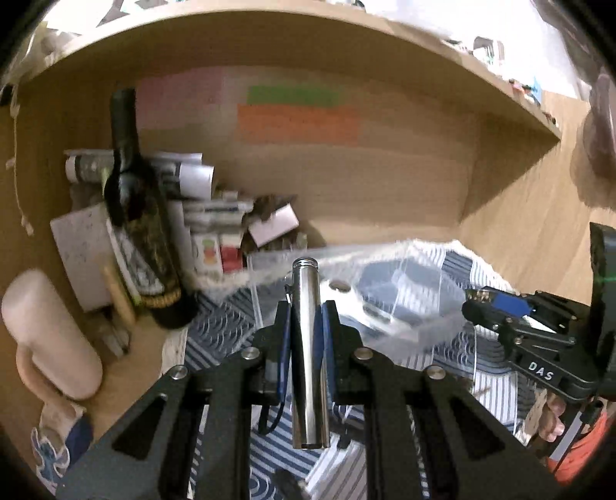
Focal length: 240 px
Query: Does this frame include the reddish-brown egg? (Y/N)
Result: N
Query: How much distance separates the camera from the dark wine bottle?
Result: Around 18.6 cm.
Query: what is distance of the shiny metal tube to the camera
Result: 9.9 cm or so.
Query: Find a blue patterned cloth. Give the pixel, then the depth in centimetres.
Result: (x=223, y=327), 27.1 cm
